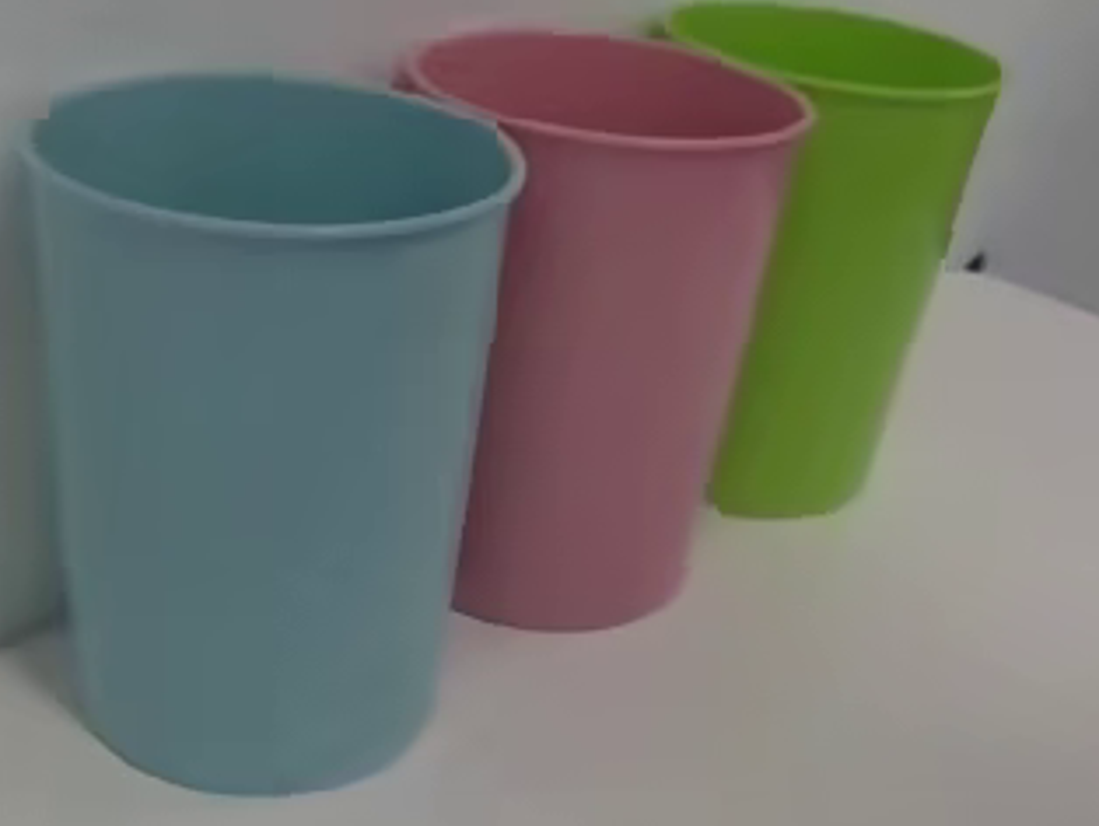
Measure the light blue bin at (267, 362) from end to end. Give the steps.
True size ~ 26.5 cm
Edge pixels: (205, 785), (283, 82)
Size in the image = sqrt((283 - 205)**2 + (785 - 82)**2) = 707 px
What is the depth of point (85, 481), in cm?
46.3
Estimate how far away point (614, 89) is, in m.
0.63
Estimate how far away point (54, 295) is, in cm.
43.4
